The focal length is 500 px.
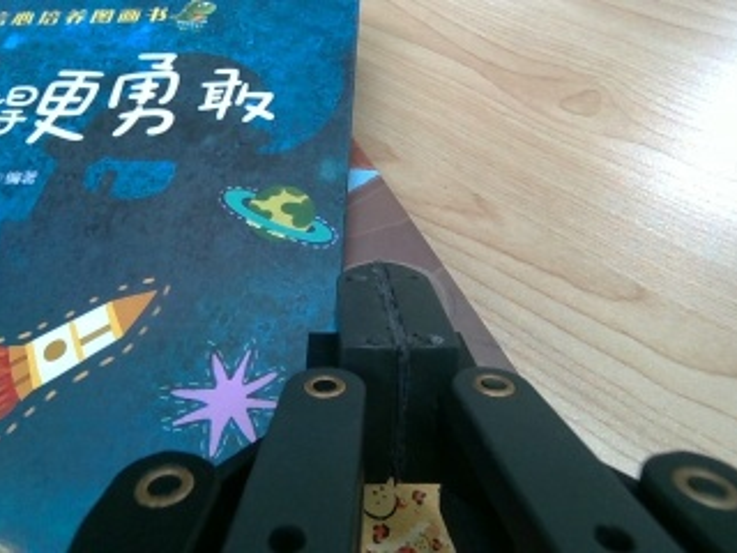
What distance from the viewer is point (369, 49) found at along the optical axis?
7.54 inches

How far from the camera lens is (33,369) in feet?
0.33

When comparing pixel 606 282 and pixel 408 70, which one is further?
pixel 408 70

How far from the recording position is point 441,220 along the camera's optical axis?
0.15 meters

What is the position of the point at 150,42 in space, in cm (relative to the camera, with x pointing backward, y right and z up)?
(-15.2, -6.8, 7.3)

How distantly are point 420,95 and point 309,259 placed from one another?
94mm

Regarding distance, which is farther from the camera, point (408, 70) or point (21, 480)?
point (408, 70)

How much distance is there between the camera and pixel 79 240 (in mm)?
117

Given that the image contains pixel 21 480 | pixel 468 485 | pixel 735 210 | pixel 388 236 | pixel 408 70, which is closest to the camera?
pixel 468 485

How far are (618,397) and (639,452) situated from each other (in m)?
0.01

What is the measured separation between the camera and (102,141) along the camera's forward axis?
13.2 cm

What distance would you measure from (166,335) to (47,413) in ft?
0.09

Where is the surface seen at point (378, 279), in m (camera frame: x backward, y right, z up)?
(-0.092, 0.002, -0.001)

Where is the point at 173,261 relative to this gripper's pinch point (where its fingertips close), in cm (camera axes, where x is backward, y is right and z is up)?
(-0.1, -4.7, 1.0)

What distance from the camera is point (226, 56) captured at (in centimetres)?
14.8

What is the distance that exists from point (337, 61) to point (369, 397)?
10.8cm

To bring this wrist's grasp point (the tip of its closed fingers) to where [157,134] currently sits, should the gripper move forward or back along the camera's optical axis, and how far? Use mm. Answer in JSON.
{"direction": "forward", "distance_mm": 20}

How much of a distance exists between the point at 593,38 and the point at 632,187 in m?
0.07

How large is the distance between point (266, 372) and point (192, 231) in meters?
0.04

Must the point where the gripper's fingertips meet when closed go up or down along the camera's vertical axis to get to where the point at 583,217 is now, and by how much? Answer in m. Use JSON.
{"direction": "up", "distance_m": 0.024}

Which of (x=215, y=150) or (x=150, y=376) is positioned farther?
(x=215, y=150)

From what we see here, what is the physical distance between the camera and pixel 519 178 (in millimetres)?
160

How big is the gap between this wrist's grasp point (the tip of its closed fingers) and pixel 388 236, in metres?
0.02

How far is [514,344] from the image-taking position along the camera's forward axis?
134 mm

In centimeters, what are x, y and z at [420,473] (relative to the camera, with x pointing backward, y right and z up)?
(-7.8, 0.8, -3.0)

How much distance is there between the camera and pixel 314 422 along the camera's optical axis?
62mm

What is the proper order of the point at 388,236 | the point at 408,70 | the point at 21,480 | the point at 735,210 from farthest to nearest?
the point at 408,70
the point at 735,210
the point at 388,236
the point at 21,480
